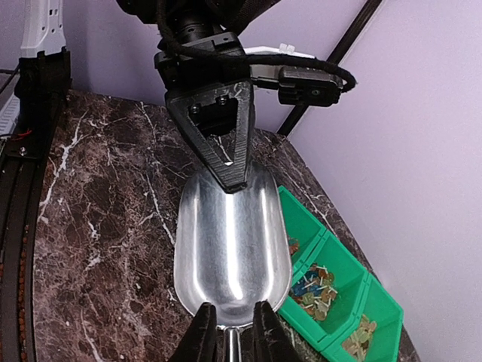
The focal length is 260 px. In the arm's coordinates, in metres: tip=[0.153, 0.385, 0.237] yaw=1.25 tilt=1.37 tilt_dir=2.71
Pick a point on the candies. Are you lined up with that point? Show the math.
Candies: pixel (312, 285)
Spot straight below the gripper: (216, 324)
Gap right in the image: about 0.268 m
Gap up in the image: about 0.171 m
Image right, in the arm's axes = (cos(yaw), sin(yaw)) = (cos(1.25), sin(1.25)) = (0.315, 0.949)
Image up, in the arm's axes = (-sin(yaw), cos(yaw)) = (-0.949, 0.315)
Move = gap right * image right + gap up * image up = 0.268 * (0.315, 0.949) + 0.171 * (-0.949, 0.315) = (-0.078, 0.308) m
Target = tip + move = (0.153, 0.385) + (-0.078, 0.308) = (0.075, 0.693) m
Distance to move = sqrt((-0.078)^2 + 0.308^2) = 0.318 m
Lined up (within 0.02 m)? 0.318 >= 0.02, so no
